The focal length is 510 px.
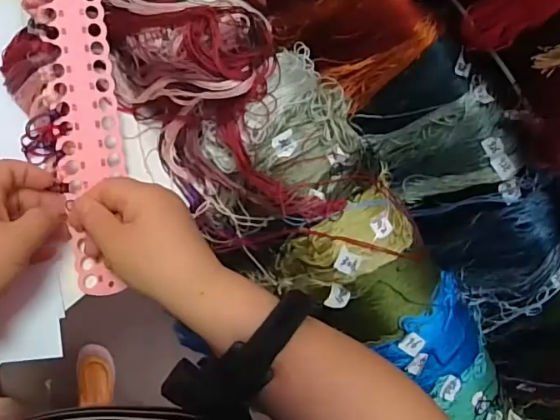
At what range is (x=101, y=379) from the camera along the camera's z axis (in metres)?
1.174

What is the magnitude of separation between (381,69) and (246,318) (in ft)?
0.989

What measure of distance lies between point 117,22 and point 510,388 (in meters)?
0.642

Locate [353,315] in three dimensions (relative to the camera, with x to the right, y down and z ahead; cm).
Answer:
(6.7, 8.9, 44.0)

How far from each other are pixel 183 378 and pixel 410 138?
33.8 cm

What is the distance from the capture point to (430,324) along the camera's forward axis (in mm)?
445

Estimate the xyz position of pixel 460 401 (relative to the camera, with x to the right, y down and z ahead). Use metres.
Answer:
(0.187, 0.179, 0.457)

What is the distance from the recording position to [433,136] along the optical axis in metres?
0.511

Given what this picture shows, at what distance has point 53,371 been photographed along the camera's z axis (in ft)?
3.950

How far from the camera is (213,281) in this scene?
0.340 m

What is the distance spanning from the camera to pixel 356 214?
42.5 centimetres

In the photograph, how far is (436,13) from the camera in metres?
0.458

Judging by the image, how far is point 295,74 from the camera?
421mm

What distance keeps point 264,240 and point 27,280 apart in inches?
7.93

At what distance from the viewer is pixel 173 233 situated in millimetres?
342

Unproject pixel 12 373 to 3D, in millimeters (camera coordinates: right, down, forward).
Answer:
(-664, 430, 1136)
